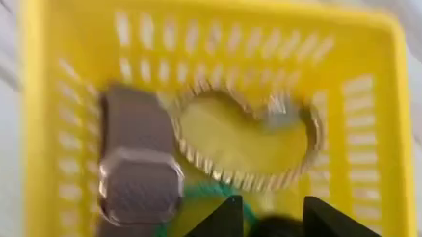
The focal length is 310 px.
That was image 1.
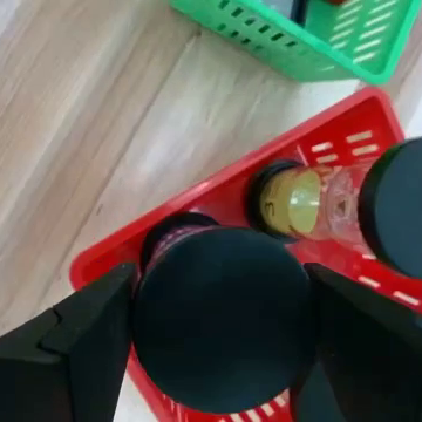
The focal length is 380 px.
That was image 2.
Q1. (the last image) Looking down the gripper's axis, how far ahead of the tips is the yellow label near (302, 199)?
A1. 5.9 centimetres

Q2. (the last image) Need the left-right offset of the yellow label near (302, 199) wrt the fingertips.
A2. right by 4.0 centimetres

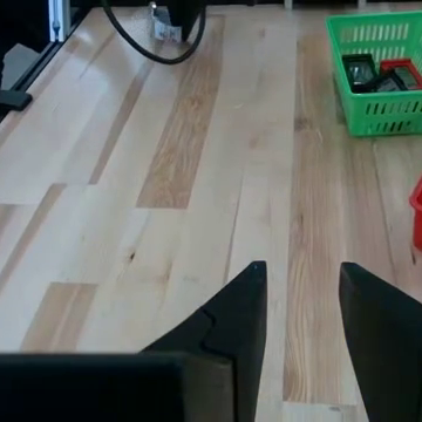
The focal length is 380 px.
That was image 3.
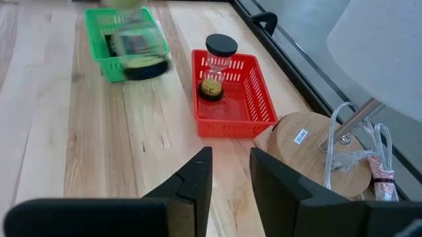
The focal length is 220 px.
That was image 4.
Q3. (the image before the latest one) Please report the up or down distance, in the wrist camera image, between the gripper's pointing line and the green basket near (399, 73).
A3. up by 5.3 centimetres

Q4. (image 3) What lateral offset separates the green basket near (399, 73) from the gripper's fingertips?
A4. right by 13.2 centimetres

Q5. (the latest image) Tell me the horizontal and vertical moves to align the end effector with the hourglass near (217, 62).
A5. left by 0.1 centimetres, up by 2.3 centimetres

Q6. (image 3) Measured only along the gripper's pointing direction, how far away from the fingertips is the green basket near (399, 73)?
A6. 34.4 centimetres

